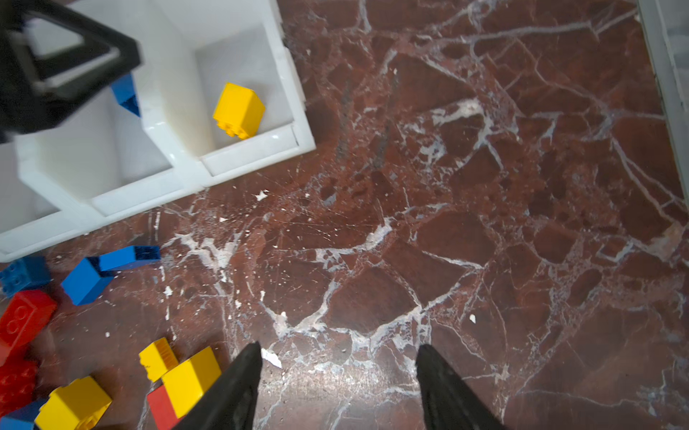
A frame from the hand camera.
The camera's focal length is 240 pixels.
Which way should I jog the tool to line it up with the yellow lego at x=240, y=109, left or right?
left
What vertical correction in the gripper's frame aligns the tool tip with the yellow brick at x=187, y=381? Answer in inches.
down 5.5
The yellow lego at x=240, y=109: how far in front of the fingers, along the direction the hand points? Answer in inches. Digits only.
8.0
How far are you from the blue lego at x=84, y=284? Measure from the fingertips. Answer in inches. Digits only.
12.7
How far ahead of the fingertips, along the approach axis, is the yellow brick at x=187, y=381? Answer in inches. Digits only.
3.0
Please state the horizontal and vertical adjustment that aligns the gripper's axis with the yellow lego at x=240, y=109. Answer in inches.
left 3.6 / up 2.6
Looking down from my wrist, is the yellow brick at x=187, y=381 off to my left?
yep
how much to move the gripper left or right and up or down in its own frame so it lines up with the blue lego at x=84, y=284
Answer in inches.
left 10.7 / down 3.7
